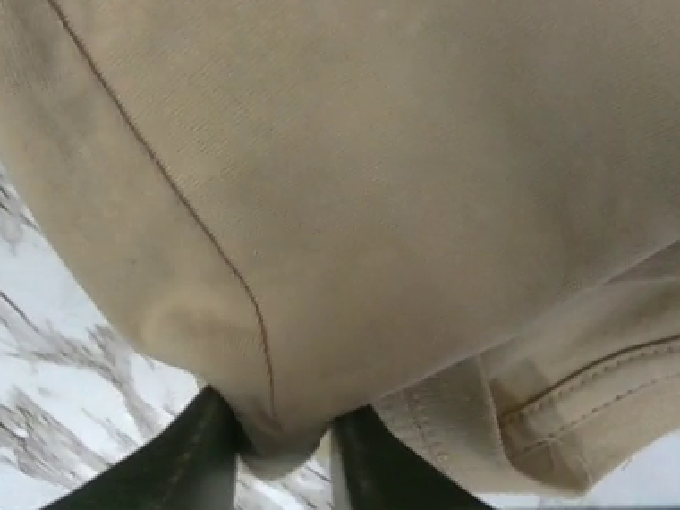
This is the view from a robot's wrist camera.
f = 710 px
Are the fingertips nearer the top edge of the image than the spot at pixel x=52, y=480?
Yes.
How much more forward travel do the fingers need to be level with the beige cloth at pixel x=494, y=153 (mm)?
Around 5 mm forward.
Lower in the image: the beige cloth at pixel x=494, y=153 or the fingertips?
The fingertips are lower in the image.
